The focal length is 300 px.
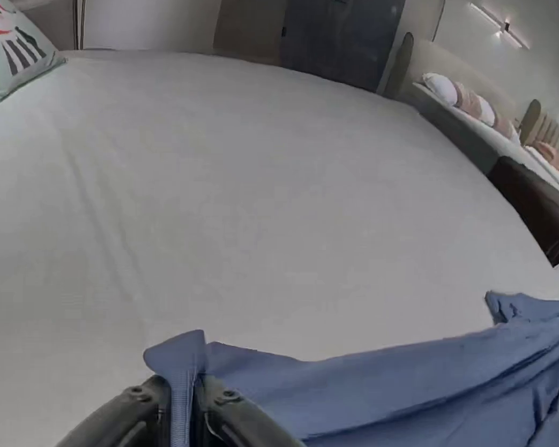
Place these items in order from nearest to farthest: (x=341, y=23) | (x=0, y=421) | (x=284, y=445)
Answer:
(x=284, y=445) → (x=0, y=421) → (x=341, y=23)

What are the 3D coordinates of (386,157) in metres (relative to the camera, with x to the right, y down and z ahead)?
(0.256, -0.153, 0.693)

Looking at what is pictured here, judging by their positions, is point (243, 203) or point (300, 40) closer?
point (243, 203)

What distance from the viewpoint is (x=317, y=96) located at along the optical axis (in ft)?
3.01

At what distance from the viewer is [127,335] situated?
221 mm

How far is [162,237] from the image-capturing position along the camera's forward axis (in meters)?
0.31

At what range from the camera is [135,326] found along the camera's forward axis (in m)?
0.23

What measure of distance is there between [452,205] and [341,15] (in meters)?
2.53

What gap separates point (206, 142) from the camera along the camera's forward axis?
1.630 feet

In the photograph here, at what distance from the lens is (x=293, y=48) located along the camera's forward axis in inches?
99.79

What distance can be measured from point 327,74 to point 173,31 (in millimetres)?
1452

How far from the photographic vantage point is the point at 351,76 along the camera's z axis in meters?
2.81

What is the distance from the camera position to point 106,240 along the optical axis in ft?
0.93

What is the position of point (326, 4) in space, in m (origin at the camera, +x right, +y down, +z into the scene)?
(0.552, -1.914, 2.295)

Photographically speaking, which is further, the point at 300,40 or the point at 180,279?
the point at 300,40

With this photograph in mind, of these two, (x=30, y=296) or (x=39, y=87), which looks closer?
(x=30, y=296)

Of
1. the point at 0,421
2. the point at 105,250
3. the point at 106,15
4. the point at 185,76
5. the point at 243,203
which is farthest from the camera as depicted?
the point at 106,15

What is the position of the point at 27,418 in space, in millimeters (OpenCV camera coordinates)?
(-176, 147, 137)

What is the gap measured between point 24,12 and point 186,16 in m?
1.27

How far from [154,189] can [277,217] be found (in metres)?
0.16

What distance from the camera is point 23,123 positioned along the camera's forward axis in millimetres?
411

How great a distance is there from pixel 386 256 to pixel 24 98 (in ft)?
2.62

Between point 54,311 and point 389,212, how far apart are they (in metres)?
0.49
